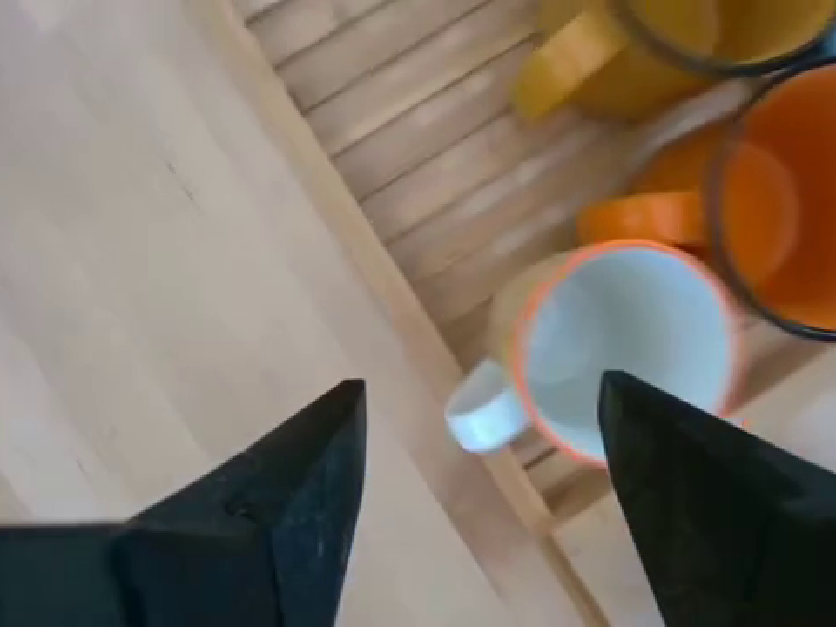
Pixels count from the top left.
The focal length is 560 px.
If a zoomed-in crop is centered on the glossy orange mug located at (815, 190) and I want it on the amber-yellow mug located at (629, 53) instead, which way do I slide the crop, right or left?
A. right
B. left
B
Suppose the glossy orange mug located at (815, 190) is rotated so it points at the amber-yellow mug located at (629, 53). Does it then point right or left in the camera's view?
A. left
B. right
A
